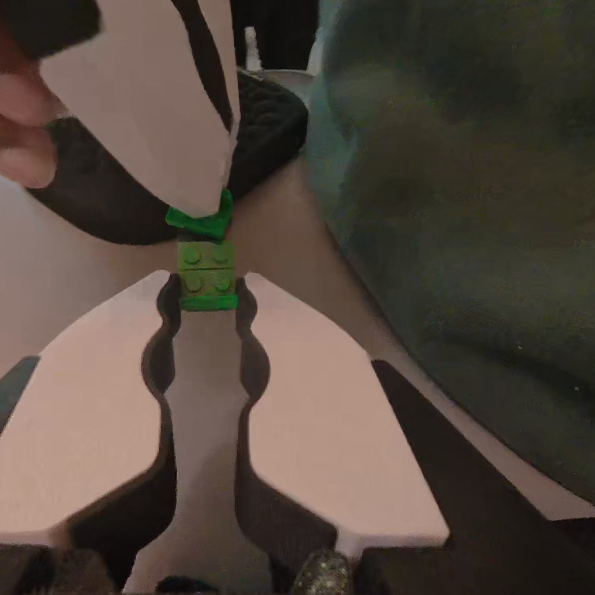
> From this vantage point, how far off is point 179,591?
approx. 14.2 centimeters
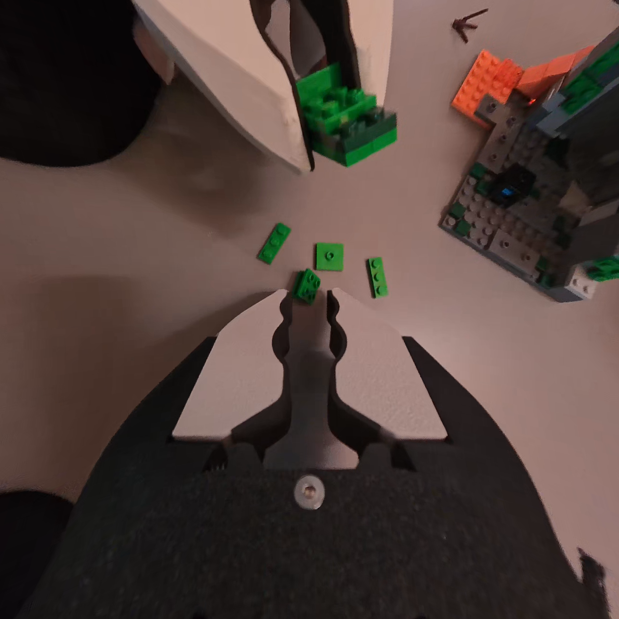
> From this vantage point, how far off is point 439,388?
approx. 7.5 centimeters
